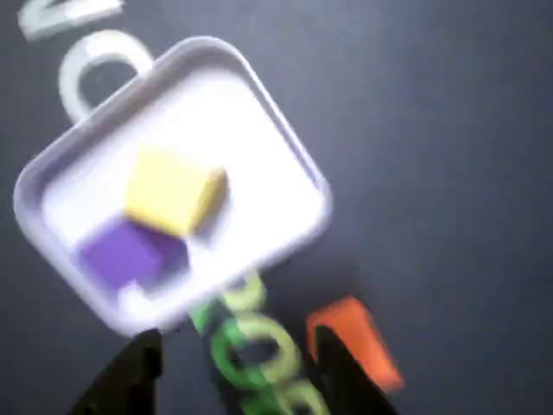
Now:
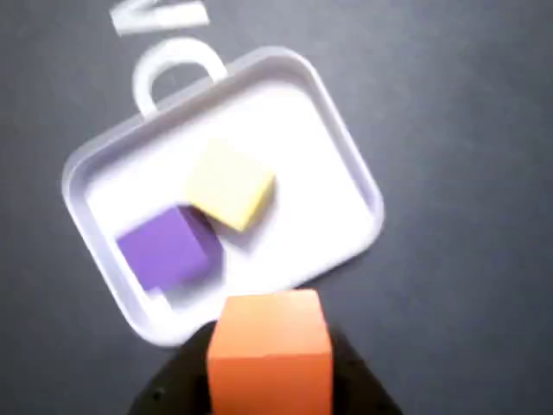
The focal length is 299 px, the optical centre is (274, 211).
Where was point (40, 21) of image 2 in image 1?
out of view
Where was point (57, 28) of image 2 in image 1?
out of view
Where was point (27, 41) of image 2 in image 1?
out of view
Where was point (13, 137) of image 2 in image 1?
out of view
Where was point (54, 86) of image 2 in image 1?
out of view
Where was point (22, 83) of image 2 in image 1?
out of view
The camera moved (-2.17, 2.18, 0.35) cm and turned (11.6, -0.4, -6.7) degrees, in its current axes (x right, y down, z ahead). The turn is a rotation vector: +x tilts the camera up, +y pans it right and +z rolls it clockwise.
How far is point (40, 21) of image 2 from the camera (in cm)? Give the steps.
In image 1: out of view, so can't triangulate
Depth: about 13.5 cm
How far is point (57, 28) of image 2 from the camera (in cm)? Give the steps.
In image 1: out of view, so can't triangulate
Depth: about 13.5 cm
